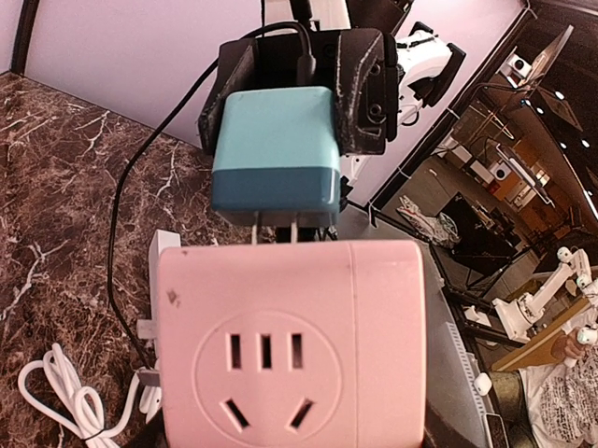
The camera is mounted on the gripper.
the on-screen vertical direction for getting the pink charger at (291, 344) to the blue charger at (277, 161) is up
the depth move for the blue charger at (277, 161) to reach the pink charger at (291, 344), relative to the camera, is closer
